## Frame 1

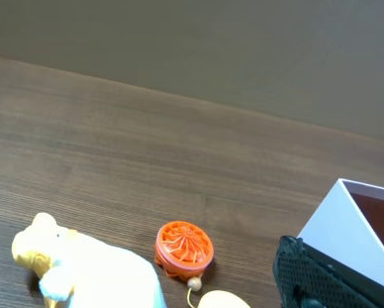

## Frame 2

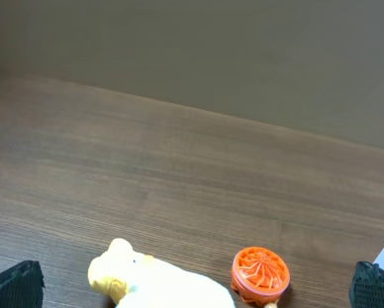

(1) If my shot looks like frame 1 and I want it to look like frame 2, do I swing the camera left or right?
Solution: left
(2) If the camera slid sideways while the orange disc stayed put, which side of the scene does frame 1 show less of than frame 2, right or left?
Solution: left
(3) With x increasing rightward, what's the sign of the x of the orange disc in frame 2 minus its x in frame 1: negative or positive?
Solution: positive
